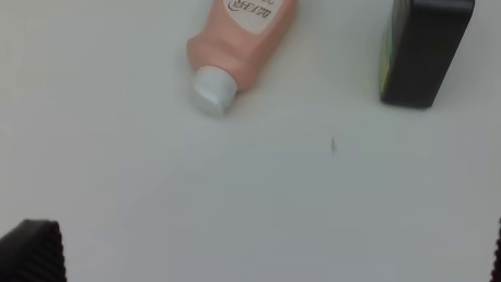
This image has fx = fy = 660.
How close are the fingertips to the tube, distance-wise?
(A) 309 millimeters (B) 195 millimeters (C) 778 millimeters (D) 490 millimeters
A
